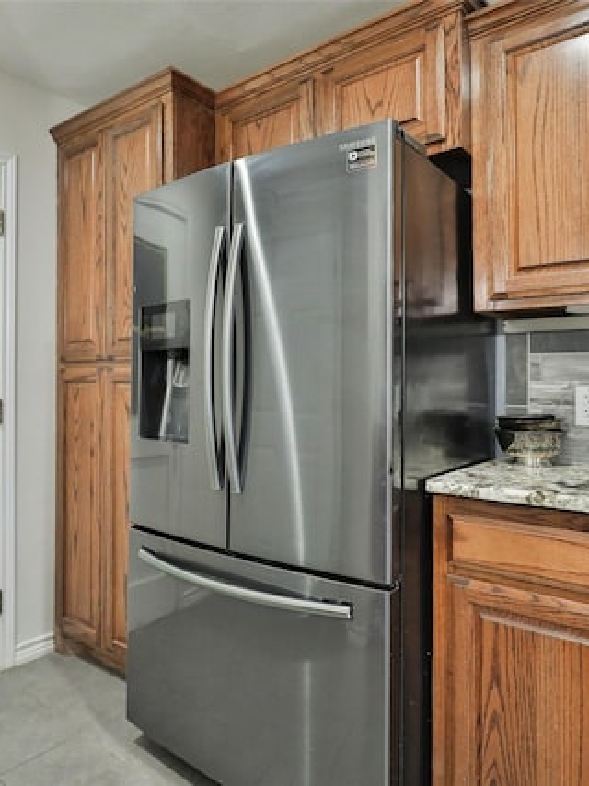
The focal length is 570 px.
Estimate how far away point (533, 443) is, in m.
1.662
